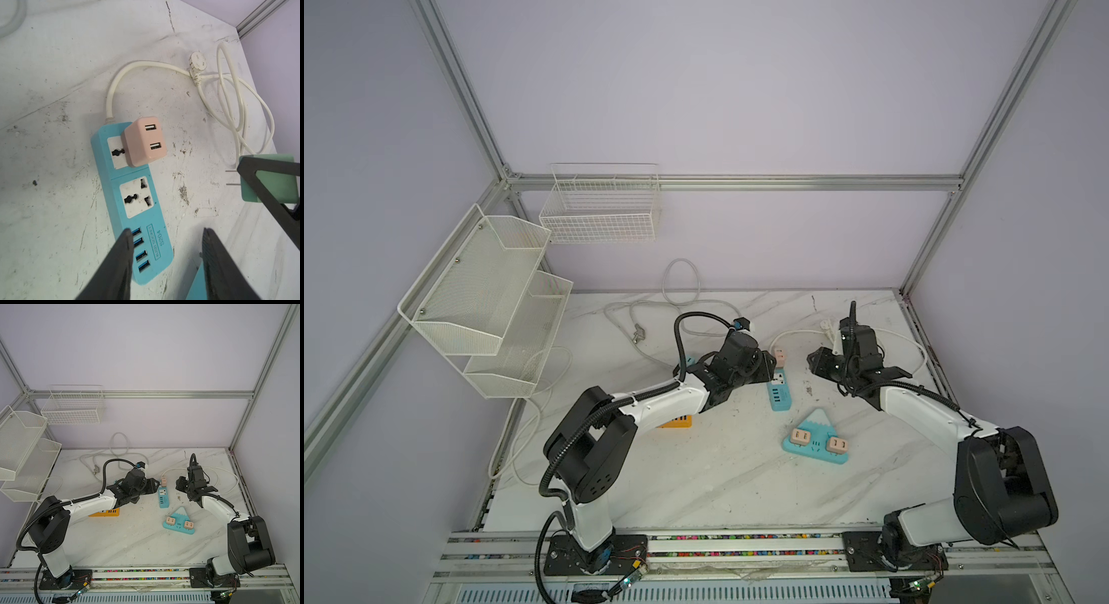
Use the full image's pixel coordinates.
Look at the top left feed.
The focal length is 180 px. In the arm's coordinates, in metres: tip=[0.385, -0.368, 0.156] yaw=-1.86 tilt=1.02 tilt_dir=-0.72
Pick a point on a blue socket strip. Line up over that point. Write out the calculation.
Blue socket strip: pixel (137, 200)
Spot straight below the gripper: (97, 232)
Error right in the picture ≈ 0.030 m
Error up in the picture ≈ 0.030 m
Picture right, in the arm's axes = (cos(yaw), sin(yaw)) = (cos(-1.86), sin(-1.86)) = (-0.285, -0.958)
Picture up, in the arm's axes = (-sin(yaw), cos(yaw)) = (0.958, -0.285)
Move = error right × picture right + error up × picture up = 0.030 × (-0.285, -0.958) + 0.030 × (0.958, -0.285) = (0.020, -0.037) m
New position = tip + move = (0.385, -0.368) + (0.020, -0.037) = (0.405, -0.405) m
Distance to move = √(0.020² + (-0.037)²) = 0.042 m
Lined up before moving (within 0.02 m)? 0.042 ≥ 0.02, so no
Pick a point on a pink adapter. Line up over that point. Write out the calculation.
Pink adapter: pixel (144, 142)
Spot straight below the gripper: (97, 232)
Error right in the picture ≈ 0.011 m
Error up in the picture ≈ 0.074 m
Picture right, in the arm's axes = (cos(yaw), sin(yaw)) = (cos(-1.86), sin(-1.86)) = (-0.285, -0.958)
Picture up, in the arm's axes = (-sin(yaw), cos(yaw)) = (0.958, -0.285)
Move = error right × picture right + error up × picture up = 0.011 × (-0.285, -0.958) + 0.074 × (0.958, -0.285) = (0.068, -0.032) m
New position = tip + move = (0.385, -0.368) + (0.068, -0.032) = (0.453, -0.400) m
Distance to move = √(0.068² + (-0.032)²) = 0.075 m
Lined up before moving (within 0.02 m)? 0.075 ≥ 0.02, so no
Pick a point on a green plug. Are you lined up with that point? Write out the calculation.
Green plug: pixel (277, 183)
Spot straight below the gripper: (97, 232)
Error right in the picture ≈ 0.108 m
Error up in the picture ≈ 0.036 m
Picture right, in the arm's axes = (cos(yaw), sin(yaw)) = (cos(-1.86), sin(-1.86)) = (-0.285, -0.958)
Picture up, in the arm's axes = (-sin(yaw), cos(yaw)) = (0.958, -0.285)
Move = error right × picture right + error up × picture up = 0.108 × (-0.285, -0.958) + 0.036 × (0.958, -0.285) = (0.004, -0.114) m
New position = tip + move = (0.385, -0.368) + (0.004, -0.114) = (0.389, -0.482) m
Distance to move = √(0.004² + (-0.114)²) = 0.114 m
Lined up (within 0.02 m)? 0.114 ≥ 0.02, so no
